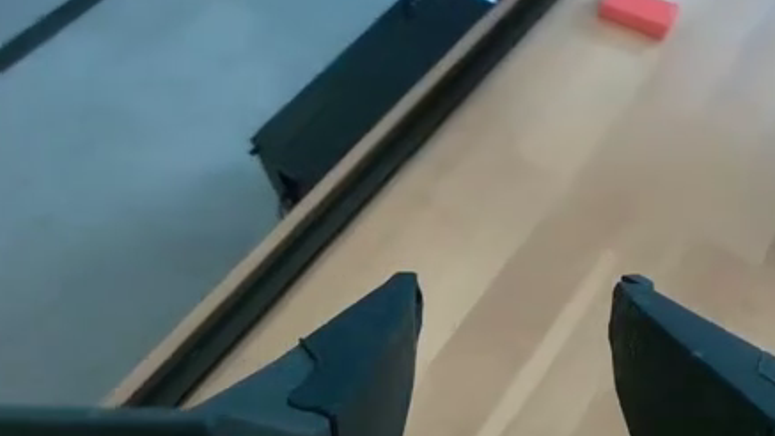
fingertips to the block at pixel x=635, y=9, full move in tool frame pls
Go 0.135 metres right, 0.044 metres up and 0.410 metres forward.
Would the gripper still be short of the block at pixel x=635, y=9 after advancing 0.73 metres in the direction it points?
no
